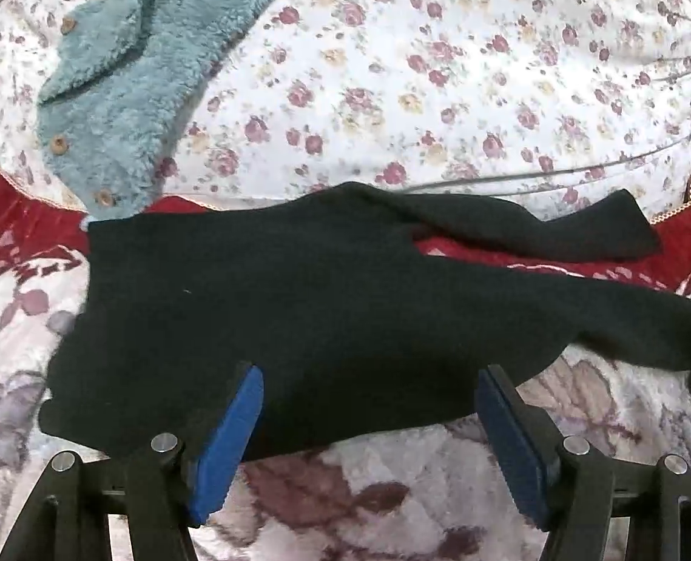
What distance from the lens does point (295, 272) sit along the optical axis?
264mm

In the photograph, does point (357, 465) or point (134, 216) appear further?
point (134, 216)

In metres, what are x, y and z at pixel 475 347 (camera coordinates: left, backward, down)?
(-0.078, -0.211, 0.040)

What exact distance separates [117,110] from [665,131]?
28.52 inches

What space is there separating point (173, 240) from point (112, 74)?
26.2 cm

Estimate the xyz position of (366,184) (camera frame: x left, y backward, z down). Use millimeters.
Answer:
(-21, -379, -100)

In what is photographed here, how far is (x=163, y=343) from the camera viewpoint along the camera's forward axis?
204mm

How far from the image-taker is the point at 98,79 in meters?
0.341

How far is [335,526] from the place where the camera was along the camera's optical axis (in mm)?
151

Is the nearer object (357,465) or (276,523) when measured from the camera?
(276,523)

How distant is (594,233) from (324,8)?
0.399 m

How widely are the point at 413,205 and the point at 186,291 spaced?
0.228 metres

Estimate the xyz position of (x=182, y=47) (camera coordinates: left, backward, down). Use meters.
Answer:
(0.189, -0.335, -0.264)

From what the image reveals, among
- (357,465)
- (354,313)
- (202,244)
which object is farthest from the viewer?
(202,244)

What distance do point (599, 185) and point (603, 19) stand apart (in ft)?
0.824

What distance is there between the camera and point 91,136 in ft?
1.162

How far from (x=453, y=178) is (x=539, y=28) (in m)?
0.255

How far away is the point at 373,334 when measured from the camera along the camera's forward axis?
21.6cm

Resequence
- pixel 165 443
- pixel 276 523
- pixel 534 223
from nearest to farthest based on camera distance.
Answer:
pixel 165 443
pixel 276 523
pixel 534 223

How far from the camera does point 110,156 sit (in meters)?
0.357

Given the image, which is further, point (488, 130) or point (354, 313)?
point (488, 130)

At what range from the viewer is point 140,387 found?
0.181 meters

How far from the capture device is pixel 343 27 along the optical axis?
35.1 centimetres
